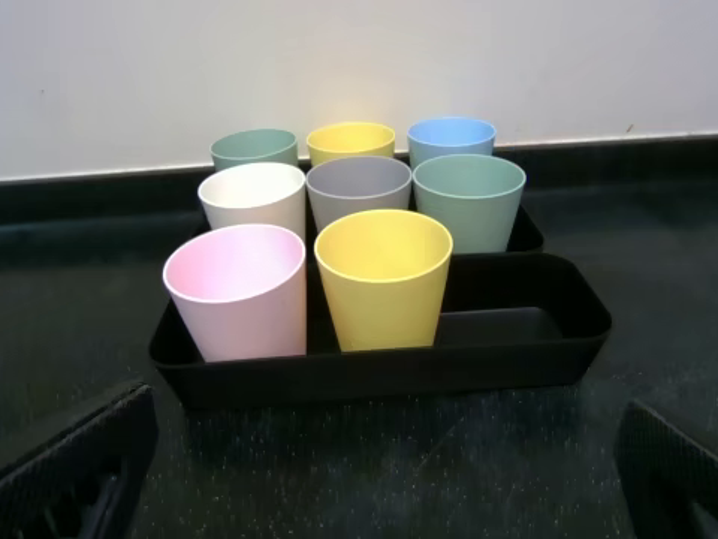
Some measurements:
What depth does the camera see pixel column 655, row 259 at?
42.1 centimeters
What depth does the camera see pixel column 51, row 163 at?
53.4 centimeters
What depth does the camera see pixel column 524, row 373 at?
28.9 centimeters
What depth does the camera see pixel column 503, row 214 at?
35.1 centimeters
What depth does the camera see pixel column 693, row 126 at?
51.4 centimeters
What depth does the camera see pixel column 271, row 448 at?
27.0 centimeters
